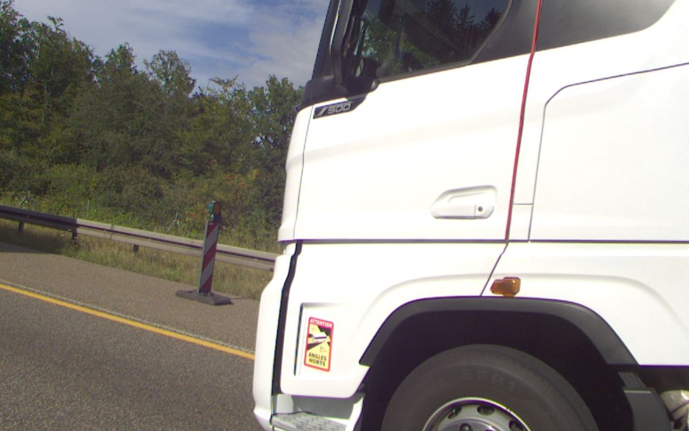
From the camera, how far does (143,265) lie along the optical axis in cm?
1204

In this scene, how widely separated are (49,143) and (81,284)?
69.5 meters

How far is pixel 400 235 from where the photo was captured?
3.06 m

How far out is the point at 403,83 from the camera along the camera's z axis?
10.1 ft

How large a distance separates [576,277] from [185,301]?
737cm

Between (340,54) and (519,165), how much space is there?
3.53 ft

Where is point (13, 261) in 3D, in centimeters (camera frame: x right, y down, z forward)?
(-592, 79, 1092)

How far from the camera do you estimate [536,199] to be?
2753mm

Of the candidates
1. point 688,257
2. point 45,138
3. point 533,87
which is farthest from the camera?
point 45,138

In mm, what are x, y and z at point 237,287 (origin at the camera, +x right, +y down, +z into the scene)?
(-1885, 1210, 10945)

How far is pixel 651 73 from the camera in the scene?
2.56 metres

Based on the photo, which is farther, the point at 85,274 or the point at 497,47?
the point at 85,274

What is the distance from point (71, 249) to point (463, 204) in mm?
12141

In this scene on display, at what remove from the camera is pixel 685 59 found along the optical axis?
253 cm

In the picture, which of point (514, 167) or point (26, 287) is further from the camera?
point (26, 287)

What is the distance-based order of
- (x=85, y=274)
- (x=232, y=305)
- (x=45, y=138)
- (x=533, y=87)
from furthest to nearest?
(x=45, y=138) > (x=85, y=274) > (x=232, y=305) > (x=533, y=87)

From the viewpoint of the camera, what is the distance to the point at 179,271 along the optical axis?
39.0 feet

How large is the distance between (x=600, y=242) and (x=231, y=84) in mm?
46715

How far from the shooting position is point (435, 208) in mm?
2978

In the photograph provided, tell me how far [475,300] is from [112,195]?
84.8ft

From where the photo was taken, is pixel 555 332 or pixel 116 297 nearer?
pixel 555 332

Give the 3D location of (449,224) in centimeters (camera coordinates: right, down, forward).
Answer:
(49, 4, 295)

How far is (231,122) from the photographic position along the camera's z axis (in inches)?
1908
